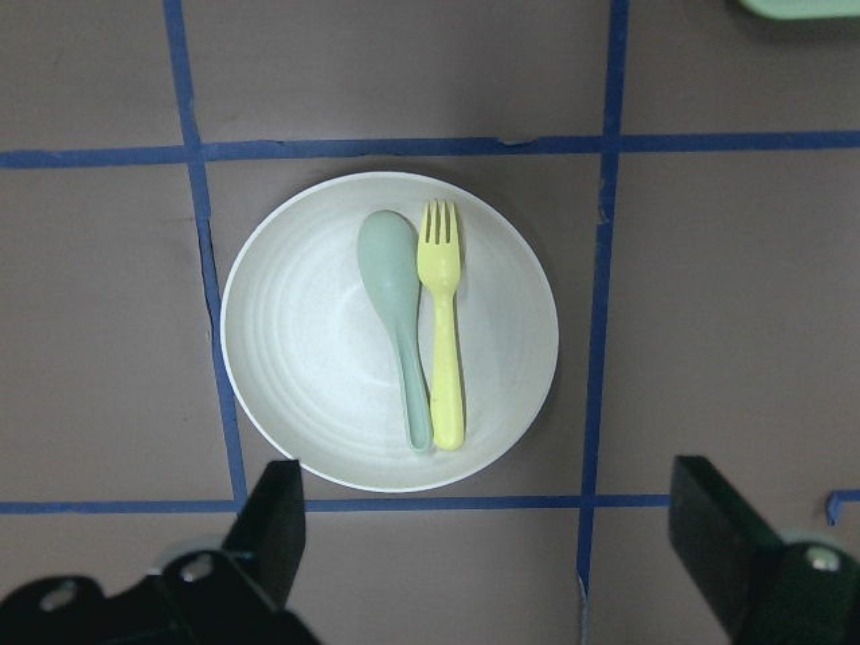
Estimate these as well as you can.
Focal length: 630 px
Side to side, the width of the plate @ x=309, y=355 is about 20 centimetres.
The depth of the plate @ x=309, y=355 is 40 centimetres.
